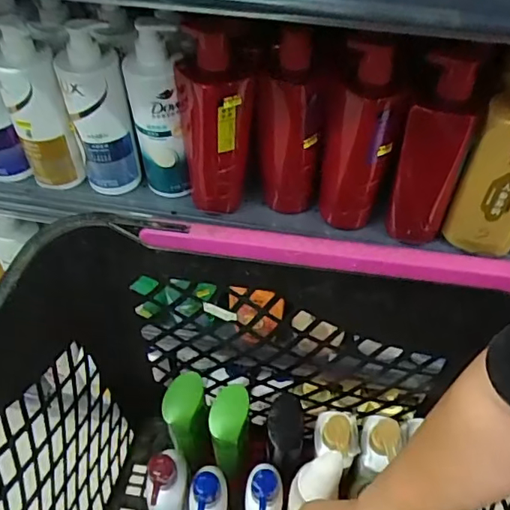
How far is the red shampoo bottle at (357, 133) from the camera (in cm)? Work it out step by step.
Edges: (375, 40), (347, 230)
Actual span ≈ 22.1 cm
Span in pixels = √((375 − 347)² + (230 − 40)²) = 192 px
Focal length ≈ 530 px
Depth = focal length × actual span / span in pixels = 530 × 22.1 / 192 = 61.0 cm
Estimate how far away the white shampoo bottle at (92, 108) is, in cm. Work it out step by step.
Edges: (74, 19), (123, 193)
Actual span ≈ 22.6 cm
Span in pixels = √((123 − 74)² + (193 − 19)²) = 181 px
Depth = focal length × actual span / span in pixels = 530 × 22.6 / 181 = 66.2 cm
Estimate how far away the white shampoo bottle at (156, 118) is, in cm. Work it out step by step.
Edges: (147, 17), (161, 196)
Actual span ≈ 22.1 cm
Span in pixels = √((161 − 147)² + (196 − 17)²) = 180 px
Depth = focal length × actual span / span in pixels = 530 × 22.1 / 180 = 65.1 cm
